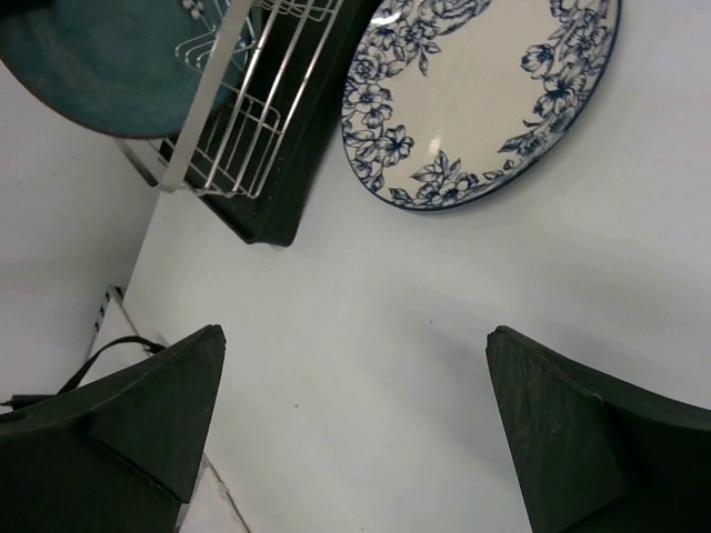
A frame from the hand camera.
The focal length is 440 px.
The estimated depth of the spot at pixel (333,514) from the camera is 0.345 meters.
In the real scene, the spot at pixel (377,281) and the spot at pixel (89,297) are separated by 0.637 meters, point to point.
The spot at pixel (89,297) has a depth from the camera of 0.758 meters.
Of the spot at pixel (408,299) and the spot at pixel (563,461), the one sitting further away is the spot at pixel (408,299).
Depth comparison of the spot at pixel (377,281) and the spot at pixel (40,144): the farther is the spot at pixel (40,144).
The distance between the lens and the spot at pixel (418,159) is 0.335 meters.
